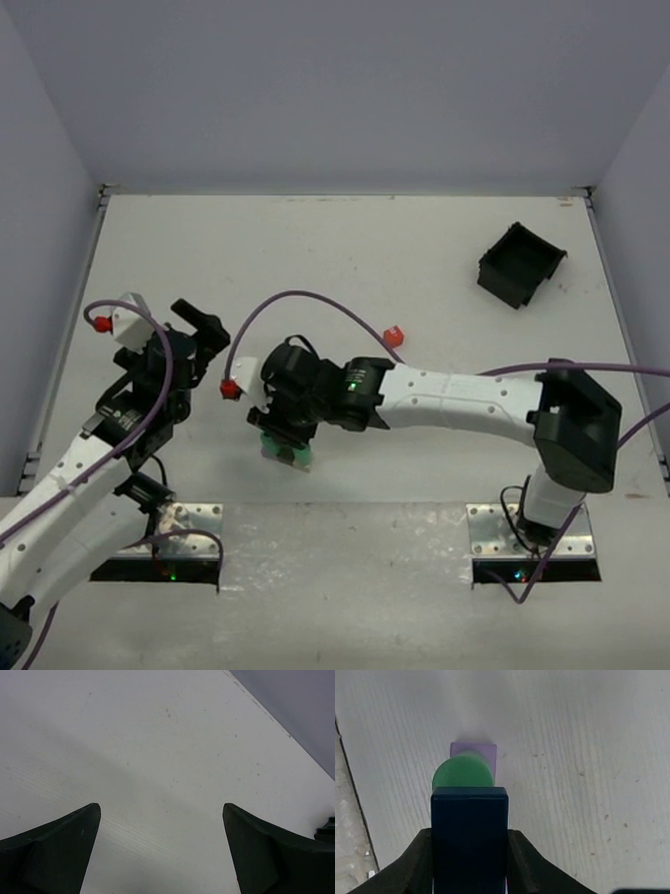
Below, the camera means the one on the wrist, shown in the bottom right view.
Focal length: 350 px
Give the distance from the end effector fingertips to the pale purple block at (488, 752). 91 mm
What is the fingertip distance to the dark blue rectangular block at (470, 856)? 14 mm
